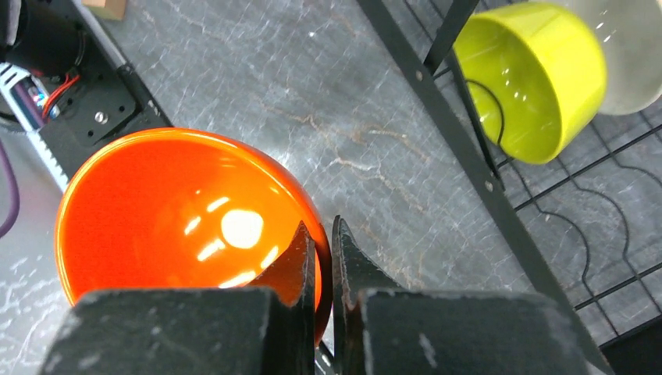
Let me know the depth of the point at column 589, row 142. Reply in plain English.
Around 28.7 centimeters.

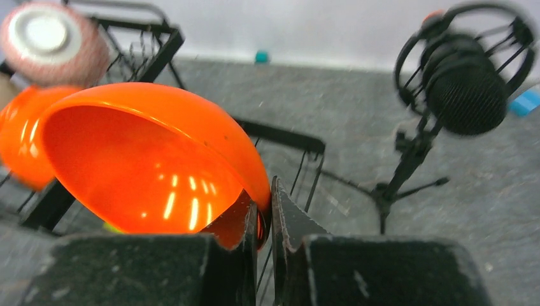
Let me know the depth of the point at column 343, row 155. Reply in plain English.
Around 50.0 centimeters.

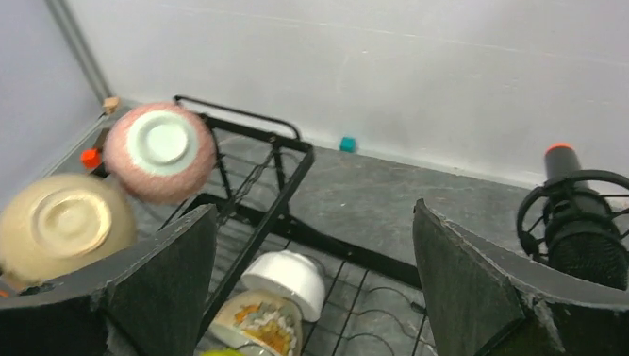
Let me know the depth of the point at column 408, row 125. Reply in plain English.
Around 72.1 centimeters.

